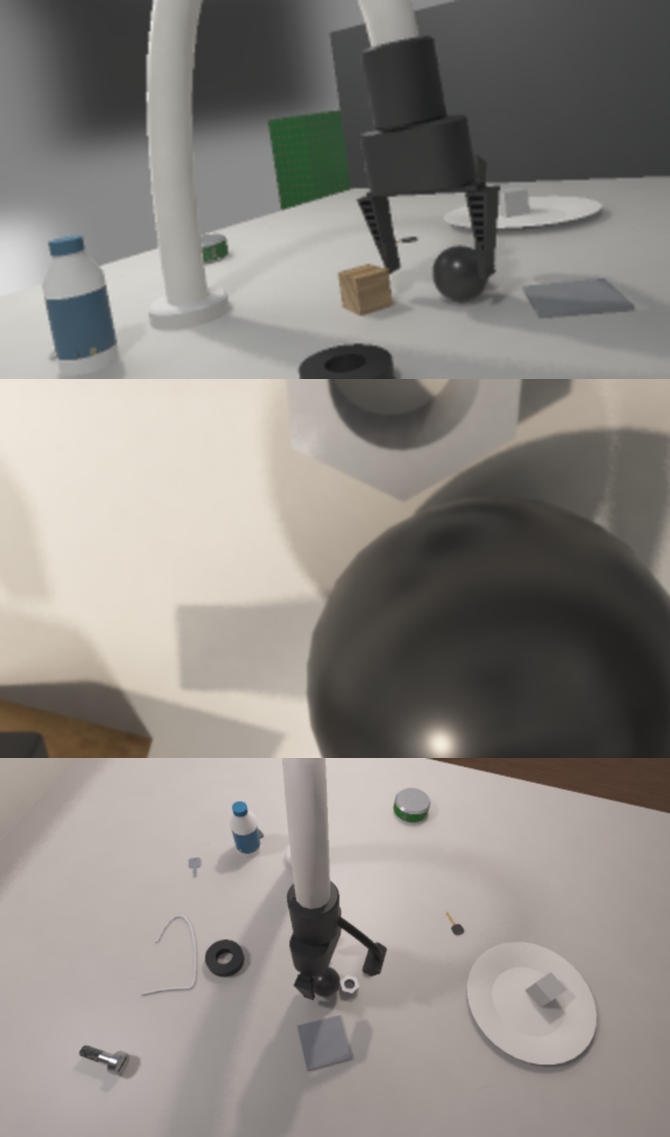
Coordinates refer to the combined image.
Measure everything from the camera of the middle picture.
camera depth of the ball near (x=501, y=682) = 7.8 cm
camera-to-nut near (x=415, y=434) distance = 10.4 cm
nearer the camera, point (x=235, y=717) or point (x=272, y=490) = point (x=272, y=490)
